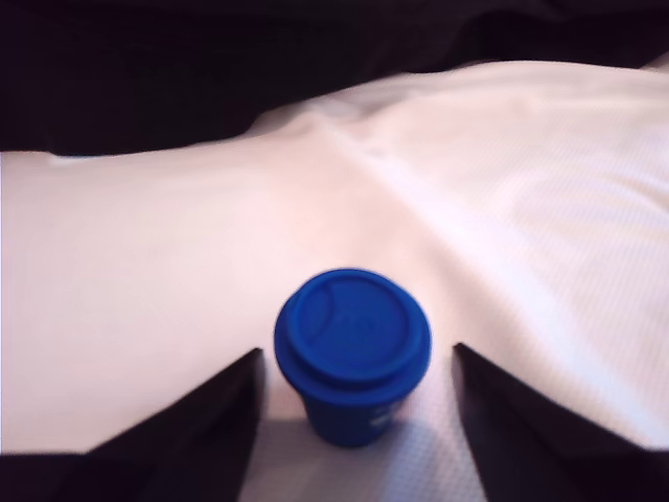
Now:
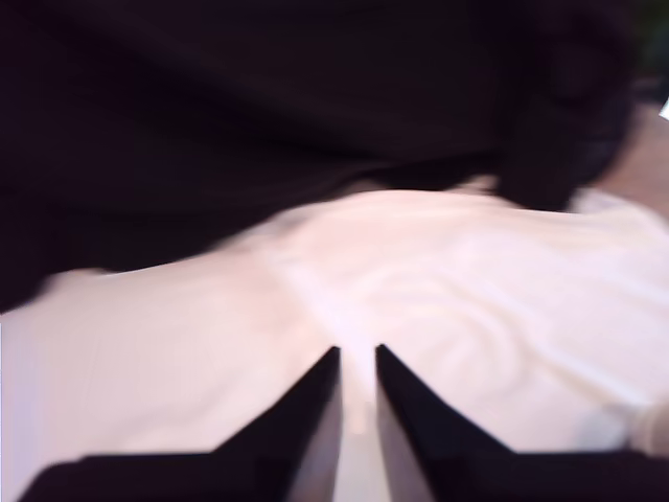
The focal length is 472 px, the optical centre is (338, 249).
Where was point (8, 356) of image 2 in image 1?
out of view
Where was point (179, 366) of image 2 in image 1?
[257, 275]
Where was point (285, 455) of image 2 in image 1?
on the gripper
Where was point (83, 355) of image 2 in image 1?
[97, 246]
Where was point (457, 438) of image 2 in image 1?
on the gripper
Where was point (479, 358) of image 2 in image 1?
out of view
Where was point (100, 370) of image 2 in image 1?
[123, 271]
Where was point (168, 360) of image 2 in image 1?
[239, 264]
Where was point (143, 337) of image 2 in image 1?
[199, 228]
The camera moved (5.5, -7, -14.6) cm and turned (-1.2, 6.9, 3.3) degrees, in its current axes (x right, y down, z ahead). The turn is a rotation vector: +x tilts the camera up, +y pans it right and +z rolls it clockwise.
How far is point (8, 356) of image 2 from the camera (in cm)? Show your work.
Match in image 1: out of view, so can't triangulate
Depth: about 31.3 cm
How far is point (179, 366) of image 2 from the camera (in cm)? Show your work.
Match in image 1: (257, 275)
Lens distortion: small
Corrected for the turn = (257, 275) rotated by (1.2, -6.9, -3.3) degrees = (199, 272)
Shift in y = 272 - 366 = -94 px
Pixels from centre = 272 - 249 = 23 px
Depth = (focal length * move down - pixels from centre * move ahead) / shift = (472 * (-7) - 23 * (-14.6)) / (-94) = (-3304 - (-335.8)) / (-94) = -2968.2 / (-94) = 31.6 cm
